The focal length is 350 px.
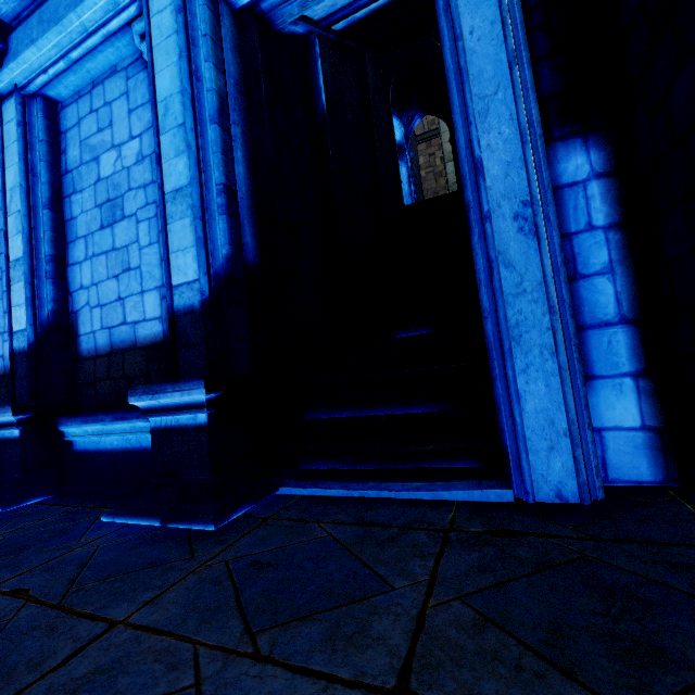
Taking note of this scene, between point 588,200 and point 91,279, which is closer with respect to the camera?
point 588,200

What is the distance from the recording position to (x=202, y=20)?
12.3 feet

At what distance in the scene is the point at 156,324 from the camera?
4.21m

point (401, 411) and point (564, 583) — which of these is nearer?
point (564, 583)

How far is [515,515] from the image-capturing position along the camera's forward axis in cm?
236

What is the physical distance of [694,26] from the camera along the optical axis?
181 centimetres

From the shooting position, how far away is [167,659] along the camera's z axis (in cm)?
144

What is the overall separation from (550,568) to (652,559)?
49 cm

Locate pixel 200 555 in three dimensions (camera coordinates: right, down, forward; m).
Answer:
(-0.98, 1.39, 2.32)

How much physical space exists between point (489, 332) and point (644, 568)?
1637 mm

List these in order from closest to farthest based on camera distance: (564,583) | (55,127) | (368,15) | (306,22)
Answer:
(564,583)
(55,127)
(306,22)
(368,15)

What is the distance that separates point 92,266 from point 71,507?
3.03 meters

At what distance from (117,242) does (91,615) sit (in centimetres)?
422

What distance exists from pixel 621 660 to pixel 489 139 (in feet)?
10.2

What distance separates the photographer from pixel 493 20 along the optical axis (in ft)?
8.92

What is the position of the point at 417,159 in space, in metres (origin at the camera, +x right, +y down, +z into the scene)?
(3.72, -10.01, 18.45)

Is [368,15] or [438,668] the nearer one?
[438,668]

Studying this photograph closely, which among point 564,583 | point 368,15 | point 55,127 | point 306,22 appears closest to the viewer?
point 564,583

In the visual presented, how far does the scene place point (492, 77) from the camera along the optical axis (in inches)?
107

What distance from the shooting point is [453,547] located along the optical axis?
6.69ft

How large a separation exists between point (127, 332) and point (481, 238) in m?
4.26

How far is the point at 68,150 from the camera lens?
5008mm

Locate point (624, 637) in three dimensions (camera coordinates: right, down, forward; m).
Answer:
(1.02, 1.07, 1.28)
